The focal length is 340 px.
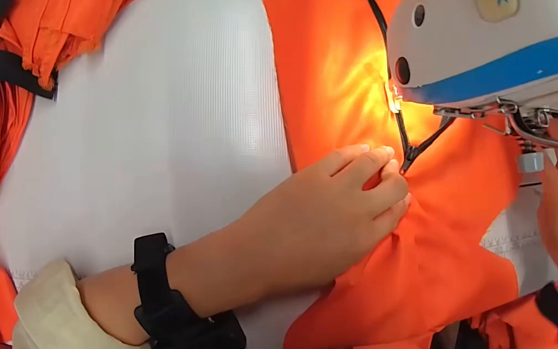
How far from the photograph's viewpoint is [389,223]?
0.776ft

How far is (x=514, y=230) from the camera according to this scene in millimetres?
293

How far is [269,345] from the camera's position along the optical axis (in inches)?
10.20

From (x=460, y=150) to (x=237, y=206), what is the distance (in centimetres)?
19.9

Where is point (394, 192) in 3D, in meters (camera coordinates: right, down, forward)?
(0.078, 0.012, 0.221)

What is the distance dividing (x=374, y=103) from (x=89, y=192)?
0.242 m

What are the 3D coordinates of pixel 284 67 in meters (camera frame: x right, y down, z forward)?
(0.004, -0.082, 0.255)

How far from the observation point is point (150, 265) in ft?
0.657

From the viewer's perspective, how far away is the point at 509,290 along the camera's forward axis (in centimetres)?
27.7

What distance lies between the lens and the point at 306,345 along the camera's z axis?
0.262m

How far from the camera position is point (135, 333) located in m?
0.186

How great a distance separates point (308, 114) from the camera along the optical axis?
24.4 centimetres

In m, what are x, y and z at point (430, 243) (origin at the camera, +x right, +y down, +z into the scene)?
(0.123, 0.058, 0.255)

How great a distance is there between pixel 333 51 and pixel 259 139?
3.54 inches

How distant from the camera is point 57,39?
207 mm
